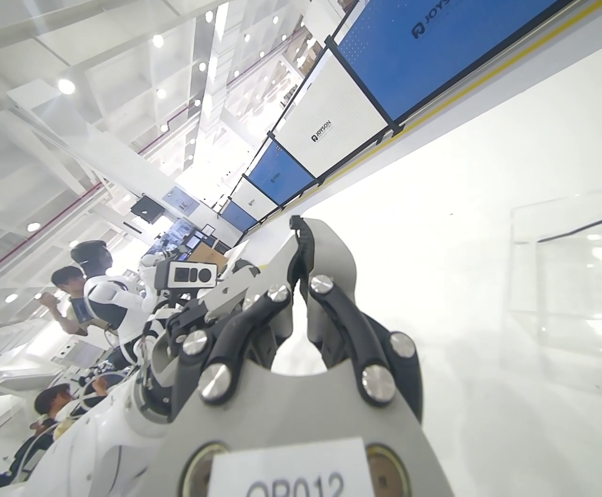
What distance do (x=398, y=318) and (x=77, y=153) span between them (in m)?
5.660

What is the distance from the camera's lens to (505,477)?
120 mm

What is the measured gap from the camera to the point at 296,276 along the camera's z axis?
11.3cm

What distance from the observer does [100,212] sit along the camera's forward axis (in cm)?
466.6

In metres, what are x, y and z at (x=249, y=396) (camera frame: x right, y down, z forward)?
(-0.015, 0.044, 0.058)

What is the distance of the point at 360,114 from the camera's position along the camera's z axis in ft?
7.263

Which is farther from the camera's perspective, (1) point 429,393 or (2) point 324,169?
(2) point 324,169

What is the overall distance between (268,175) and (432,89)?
2330mm

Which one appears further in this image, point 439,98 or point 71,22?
point 71,22

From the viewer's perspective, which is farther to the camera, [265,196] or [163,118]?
[163,118]

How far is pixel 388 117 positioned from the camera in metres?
2.138

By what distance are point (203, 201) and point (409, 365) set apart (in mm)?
5870

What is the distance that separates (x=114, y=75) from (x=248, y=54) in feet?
10.053

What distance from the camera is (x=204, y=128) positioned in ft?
18.543

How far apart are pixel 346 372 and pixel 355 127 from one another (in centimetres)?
265.3

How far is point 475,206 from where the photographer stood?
0.252 meters

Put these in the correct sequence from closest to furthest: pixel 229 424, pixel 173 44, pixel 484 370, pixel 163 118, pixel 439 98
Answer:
pixel 229 424, pixel 484 370, pixel 439 98, pixel 173 44, pixel 163 118

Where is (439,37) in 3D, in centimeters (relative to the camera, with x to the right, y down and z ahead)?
(99.3, -147.7, 156.4)

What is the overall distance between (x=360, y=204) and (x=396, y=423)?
0.461 m

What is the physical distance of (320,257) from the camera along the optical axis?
0.108 meters

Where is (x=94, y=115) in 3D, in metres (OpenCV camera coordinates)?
(-4.131, -2.402, 4.070)

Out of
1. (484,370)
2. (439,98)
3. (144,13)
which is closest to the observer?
(484,370)

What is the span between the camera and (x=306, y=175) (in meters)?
3.095
